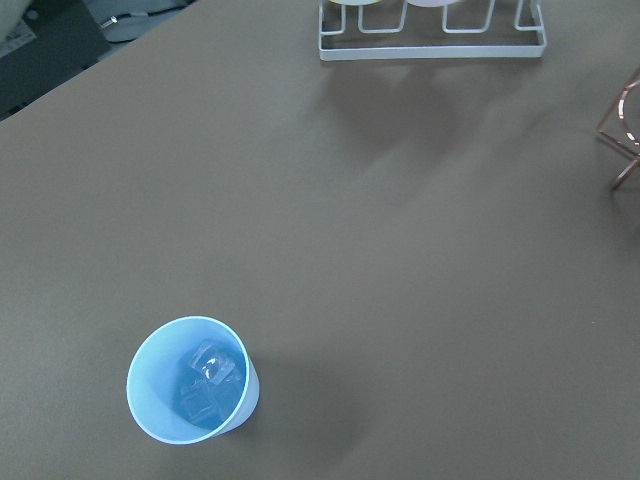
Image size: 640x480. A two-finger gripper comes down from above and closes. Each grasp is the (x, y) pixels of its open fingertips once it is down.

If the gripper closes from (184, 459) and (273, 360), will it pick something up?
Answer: Yes

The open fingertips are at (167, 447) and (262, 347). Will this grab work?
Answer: Yes

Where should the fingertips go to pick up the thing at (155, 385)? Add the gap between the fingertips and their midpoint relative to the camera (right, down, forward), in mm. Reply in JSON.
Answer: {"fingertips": [[198, 447], [236, 330]], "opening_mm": 90, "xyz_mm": [-80, 113, 364]}

